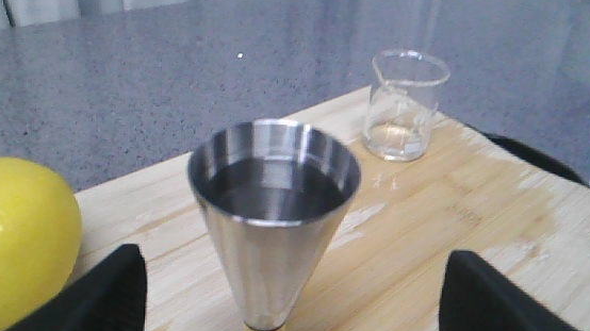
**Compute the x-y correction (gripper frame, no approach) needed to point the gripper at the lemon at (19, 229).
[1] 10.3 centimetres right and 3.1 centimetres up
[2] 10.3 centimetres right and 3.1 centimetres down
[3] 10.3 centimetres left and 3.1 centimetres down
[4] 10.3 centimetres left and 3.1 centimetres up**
[3]

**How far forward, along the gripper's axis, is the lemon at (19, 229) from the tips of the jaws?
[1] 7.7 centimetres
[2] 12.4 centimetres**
[1]

